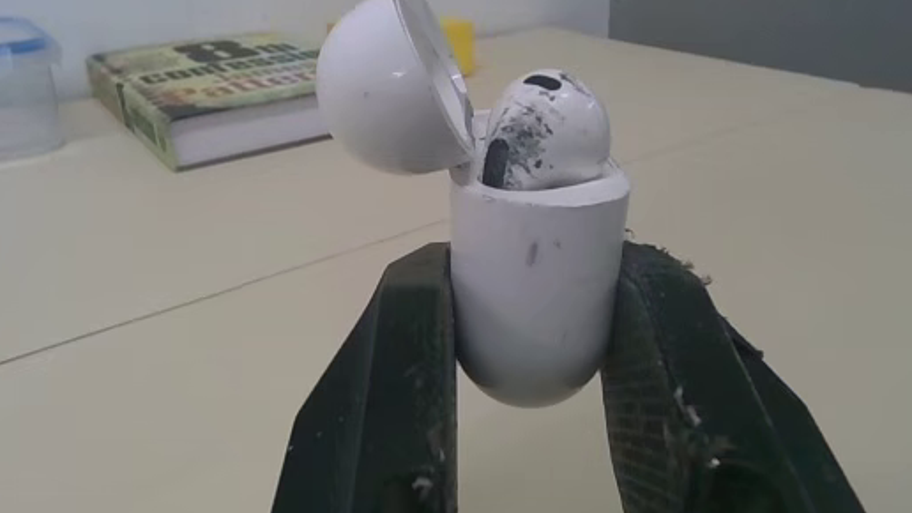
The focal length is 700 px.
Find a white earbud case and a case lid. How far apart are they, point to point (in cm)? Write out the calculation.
White earbud case: at (536, 287), depth ≈ 7.5 cm
Case lid: at (393, 80), depth ≈ 7.1 cm
Difference in the image plane ≈ 2.6 cm
Depth difference = 7.5 - 7.1 = 0.4 cm
Straight-line distance = √(difference in the image plane² + depth difference²) = √(2.6² + 0.4²) = 2.6 cm
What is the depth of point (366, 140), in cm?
7.5
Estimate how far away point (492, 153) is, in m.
0.075
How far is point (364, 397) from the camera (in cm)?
6.5
